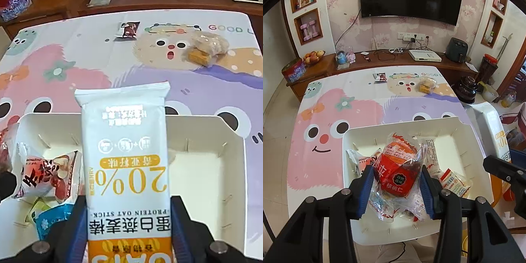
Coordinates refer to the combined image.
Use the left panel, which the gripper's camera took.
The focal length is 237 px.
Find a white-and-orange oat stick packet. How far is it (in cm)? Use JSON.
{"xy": [126, 168], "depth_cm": 11.0}
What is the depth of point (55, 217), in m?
0.291
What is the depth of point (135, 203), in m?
0.107
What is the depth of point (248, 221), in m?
0.283
